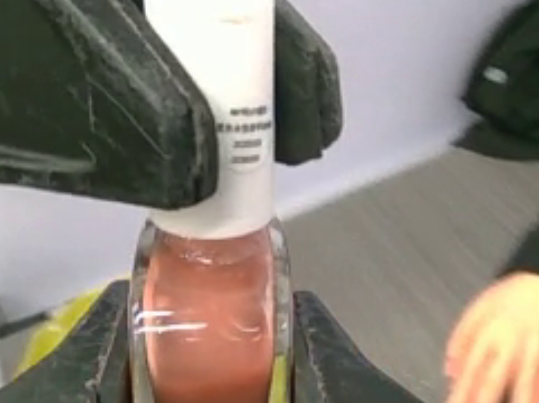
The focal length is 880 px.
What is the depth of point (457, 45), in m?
0.89
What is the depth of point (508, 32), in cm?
85.9
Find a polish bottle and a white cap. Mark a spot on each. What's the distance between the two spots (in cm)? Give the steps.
Polish bottle: at (211, 292), depth ≈ 10.7 cm
White cap: at (215, 19), depth ≈ 10.0 cm
Difference in the image plane ≈ 3.2 cm
Depth difference = 10.7 - 10.0 = 0.7 cm
Straight-line distance = √(difference in the image plane² + depth difference²) = √(3.2² + 0.7²) = 3.3 cm
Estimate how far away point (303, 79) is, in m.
0.11
